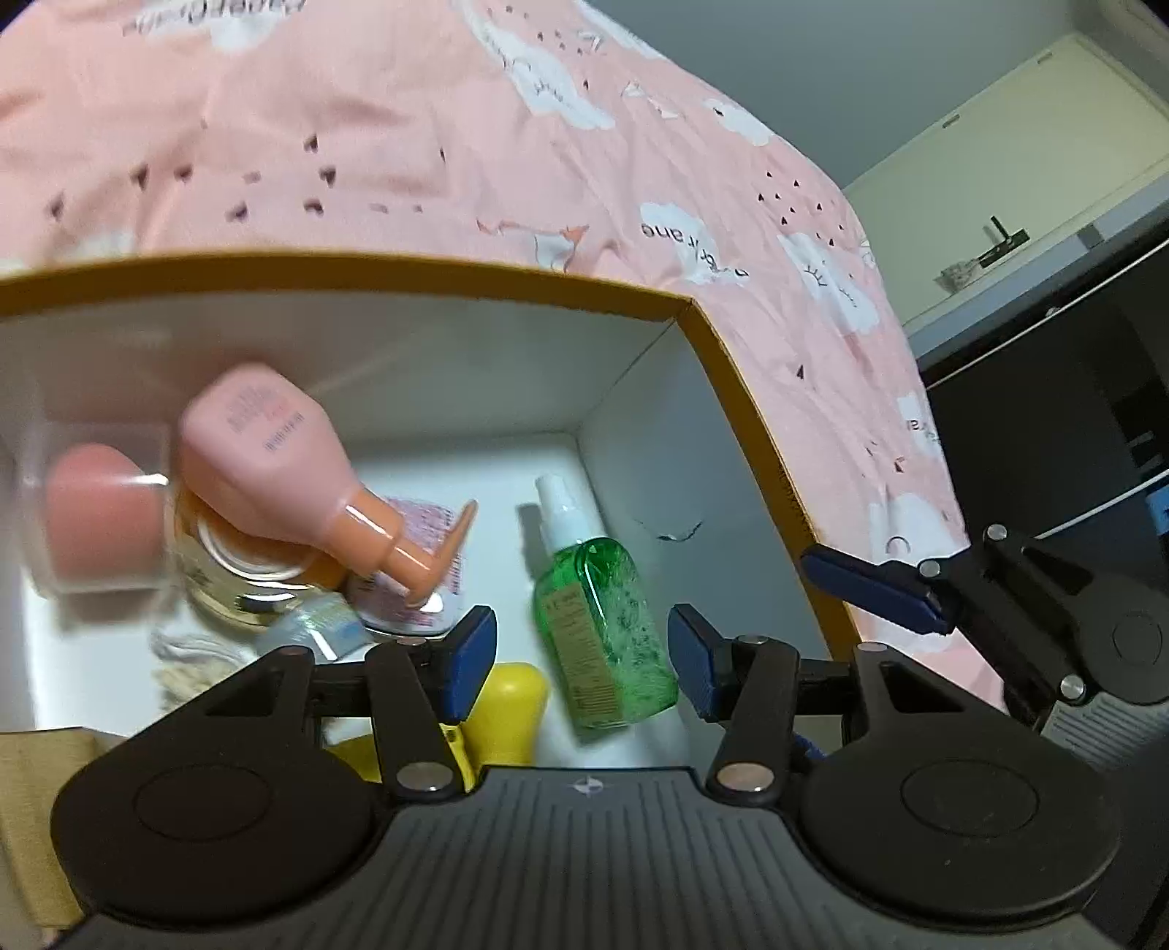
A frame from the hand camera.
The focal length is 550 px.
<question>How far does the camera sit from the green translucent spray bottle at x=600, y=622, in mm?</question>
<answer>Its depth is about 217 mm.</answer>
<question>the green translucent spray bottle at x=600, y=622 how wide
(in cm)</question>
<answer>Probably around 4.9 cm.</answer>
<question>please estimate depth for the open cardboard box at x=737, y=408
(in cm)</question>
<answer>21.9 cm, roughly.</answer>
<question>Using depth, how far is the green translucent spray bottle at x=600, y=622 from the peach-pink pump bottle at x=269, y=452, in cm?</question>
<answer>They're about 14.0 cm apart.</answer>
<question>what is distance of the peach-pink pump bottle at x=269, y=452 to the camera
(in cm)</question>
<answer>It's about 14.6 cm away.</answer>
